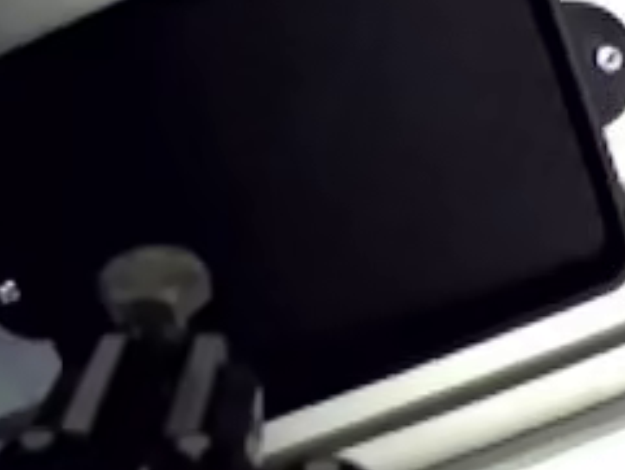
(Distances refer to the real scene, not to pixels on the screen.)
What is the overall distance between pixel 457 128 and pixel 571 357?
0.099 meters

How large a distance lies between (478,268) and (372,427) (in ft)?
0.245

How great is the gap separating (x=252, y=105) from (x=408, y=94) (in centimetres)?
5.1

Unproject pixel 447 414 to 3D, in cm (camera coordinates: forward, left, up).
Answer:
(36.3, -5.0, -6.6)

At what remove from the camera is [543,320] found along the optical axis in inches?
13.93

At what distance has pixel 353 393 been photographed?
36.1cm

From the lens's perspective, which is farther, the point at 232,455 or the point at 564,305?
the point at 564,305

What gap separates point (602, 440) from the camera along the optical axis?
35.5 centimetres

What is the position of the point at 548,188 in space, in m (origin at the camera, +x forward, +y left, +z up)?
(0.334, -0.081, 0.016)

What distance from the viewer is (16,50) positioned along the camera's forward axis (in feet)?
1.024

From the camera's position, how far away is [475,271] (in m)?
0.342

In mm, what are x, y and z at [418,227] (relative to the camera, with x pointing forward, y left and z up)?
(338, -36, 3)

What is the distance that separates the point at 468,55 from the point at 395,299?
0.287 ft

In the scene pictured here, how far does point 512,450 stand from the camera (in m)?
0.362

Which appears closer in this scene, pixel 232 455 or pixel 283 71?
pixel 232 455

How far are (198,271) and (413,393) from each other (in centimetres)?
20.9

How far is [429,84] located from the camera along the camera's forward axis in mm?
326

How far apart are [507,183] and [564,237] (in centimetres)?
2.9

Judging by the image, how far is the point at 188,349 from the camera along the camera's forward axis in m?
0.170

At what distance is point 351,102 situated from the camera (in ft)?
1.075

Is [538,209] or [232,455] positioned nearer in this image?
[232,455]
